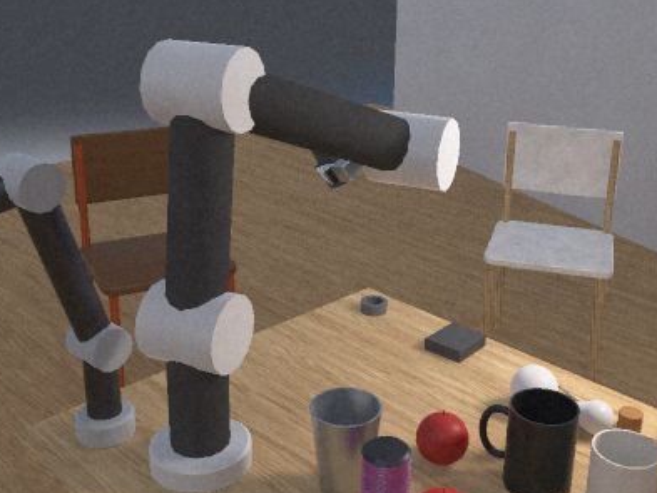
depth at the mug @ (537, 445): 99.9 cm.
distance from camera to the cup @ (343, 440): 99.0 cm.
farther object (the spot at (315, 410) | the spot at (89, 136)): The spot at (89, 136).
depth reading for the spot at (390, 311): 151.6 cm.
